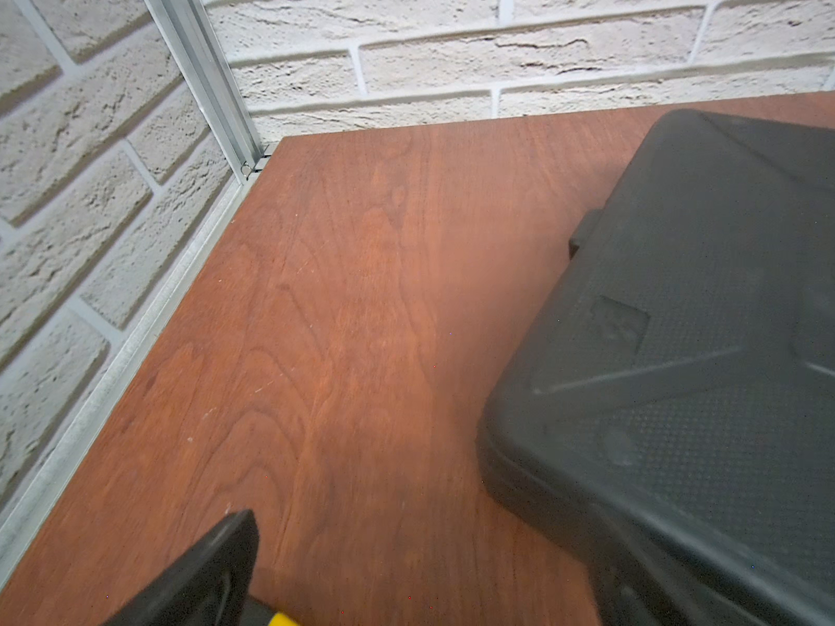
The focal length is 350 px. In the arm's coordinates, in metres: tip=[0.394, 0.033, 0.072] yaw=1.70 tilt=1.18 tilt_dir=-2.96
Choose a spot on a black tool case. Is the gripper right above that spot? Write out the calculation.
Black tool case: at (706, 424)
Where the gripper would land: (442, 561)
Gap right in the image ~ 0.082 m
Gap up in the image ~ 0.021 m
Image right, in the arm's axes = (cos(yaw), sin(yaw)) = (cos(1.70), sin(1.70)) = (-0.129, 0.992)
Image up, in the arm's axes = (-sin(yaw), cos(yaw)) = (-0.992, -0.129)
Move = gap right * image right + gap up * image up = 0.082 * (-0.129, 0.992) + 0.021 * (-0.992, -0.129) = (-0.031, 0.079) m
Target = tip + move = (0.394, 0.033) + (-0.031, 0.079) = (0.363, 0.112) m
Length of the move = sqrt((-0.031)**2 + 0.079**2) = 0.085 m
Lined up (within 0.02 m)? 0.085 >= 0.02, so no
